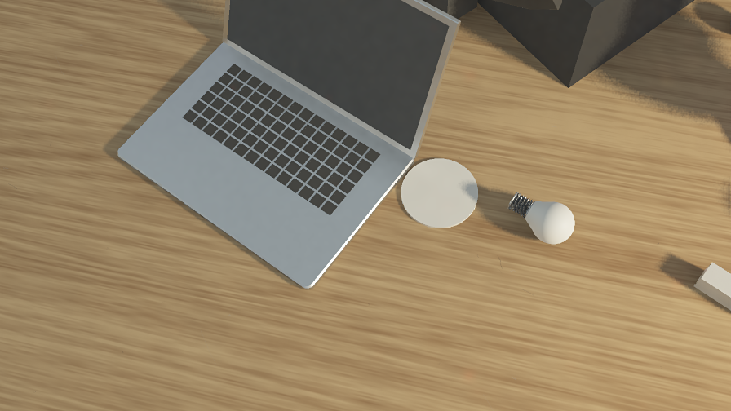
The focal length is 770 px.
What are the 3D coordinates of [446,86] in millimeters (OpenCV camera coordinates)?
(115, -169, 1093)

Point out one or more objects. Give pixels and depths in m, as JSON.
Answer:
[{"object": "laptop", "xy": [299, 123], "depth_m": 1.065}, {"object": "coaster", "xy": [439, 193], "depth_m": 1.016}, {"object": "bulb", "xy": [545, 218], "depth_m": 0.943}]

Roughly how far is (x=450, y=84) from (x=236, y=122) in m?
0.31

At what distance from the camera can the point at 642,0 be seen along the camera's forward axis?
1.01 meters

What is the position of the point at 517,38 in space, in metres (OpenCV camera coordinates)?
(0.220, -0.242, 1.117)

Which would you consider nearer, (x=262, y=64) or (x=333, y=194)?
(x=333, y=194)

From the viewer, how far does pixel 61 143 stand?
42.85 inches

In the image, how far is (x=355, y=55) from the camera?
100.0cm

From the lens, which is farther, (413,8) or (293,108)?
(293,108)

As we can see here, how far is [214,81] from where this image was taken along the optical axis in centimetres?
110.5

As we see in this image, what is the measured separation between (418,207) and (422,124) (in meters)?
0.11

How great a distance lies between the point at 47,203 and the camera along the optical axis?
104.7 centimetres

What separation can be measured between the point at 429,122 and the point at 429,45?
165mm

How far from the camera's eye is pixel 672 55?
3.590 feet

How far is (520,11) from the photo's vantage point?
42.05 inches

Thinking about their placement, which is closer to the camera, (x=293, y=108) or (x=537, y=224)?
(x=537, y=224)

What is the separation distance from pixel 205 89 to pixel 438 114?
1.094ft

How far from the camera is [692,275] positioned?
952mm
